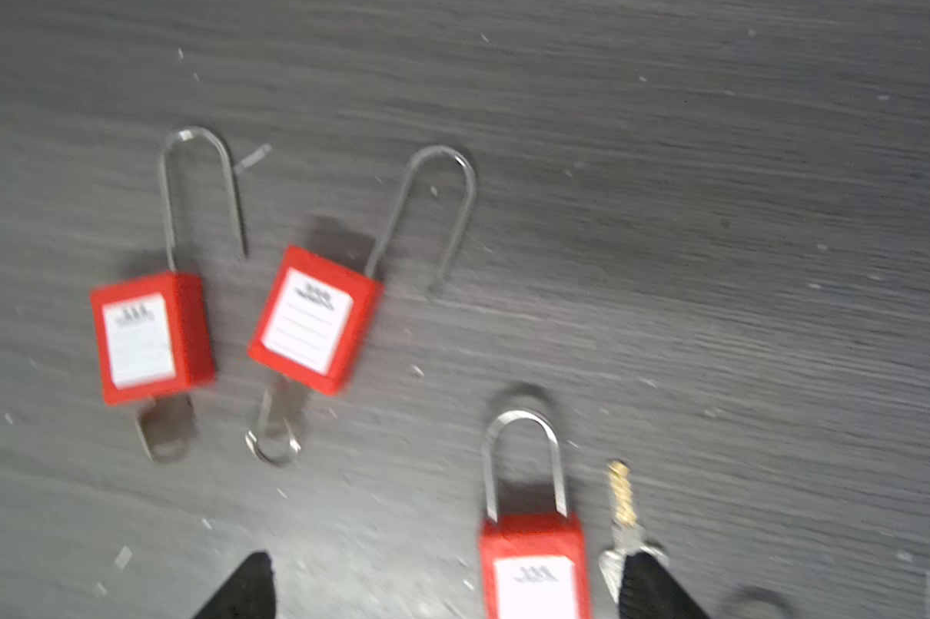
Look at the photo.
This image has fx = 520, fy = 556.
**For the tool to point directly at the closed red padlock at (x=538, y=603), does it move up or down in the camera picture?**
Needs to go down.

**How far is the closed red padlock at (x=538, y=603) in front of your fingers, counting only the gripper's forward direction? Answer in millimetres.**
About 57 mm.

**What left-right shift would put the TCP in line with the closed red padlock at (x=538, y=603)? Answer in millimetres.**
From here, 33 mm right.

